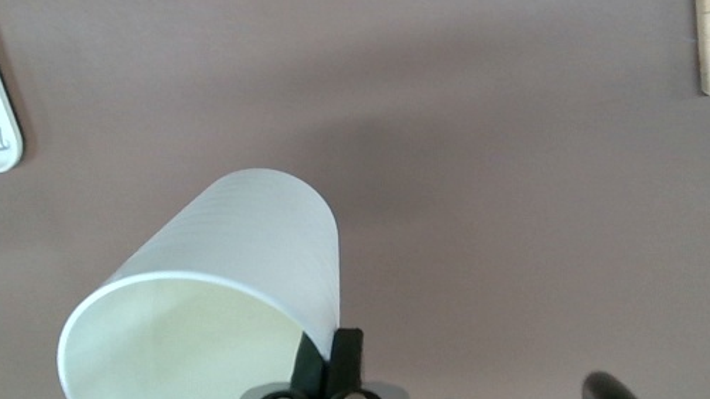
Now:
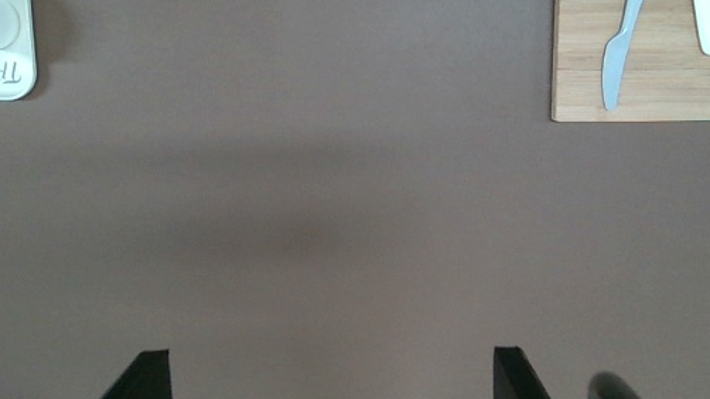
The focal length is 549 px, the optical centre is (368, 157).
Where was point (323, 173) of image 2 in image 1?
[368, 211]
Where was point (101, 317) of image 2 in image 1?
hidden
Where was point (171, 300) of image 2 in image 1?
hidden
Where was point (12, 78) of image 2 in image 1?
[1, 144]
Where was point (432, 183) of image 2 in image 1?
[521, 209]
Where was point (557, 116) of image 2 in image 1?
out of view
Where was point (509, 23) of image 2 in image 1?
out of view
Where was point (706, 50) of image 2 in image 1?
out of view
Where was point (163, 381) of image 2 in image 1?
on the gripper
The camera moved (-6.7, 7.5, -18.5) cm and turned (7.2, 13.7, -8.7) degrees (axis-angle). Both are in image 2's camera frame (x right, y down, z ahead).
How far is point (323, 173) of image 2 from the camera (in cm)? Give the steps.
In image 1: (368, 211)
Lens distortion: small
Without the rotation = (368, 211) rotated by (-7.2, -13.7, 8.7) degrees = (219, 274)
Disparity in x = 219 - 323 = -104 px
Pixels from centre = 219 - 368 = -149 px
Depth = (focal length · move right - pixels from centre · move ahead) / disparity = (549 · (-6.7) - (-149) · (-18.5)) / (-104) = (-3678.3 - 2756.5) / (-104) = -6434.8 / (-104) = 61.9 cm
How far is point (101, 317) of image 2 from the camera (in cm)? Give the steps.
In image 1: hidden, so can't triangulate
Depth ≈ 66.0 cm
